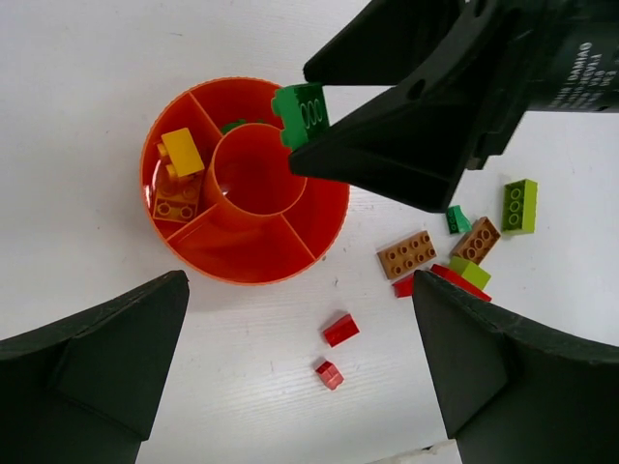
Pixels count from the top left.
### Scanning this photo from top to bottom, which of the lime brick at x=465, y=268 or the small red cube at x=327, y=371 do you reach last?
the small red cube

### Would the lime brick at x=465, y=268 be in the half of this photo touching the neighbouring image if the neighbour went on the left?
no

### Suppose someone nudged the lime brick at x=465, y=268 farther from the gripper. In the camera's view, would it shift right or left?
right

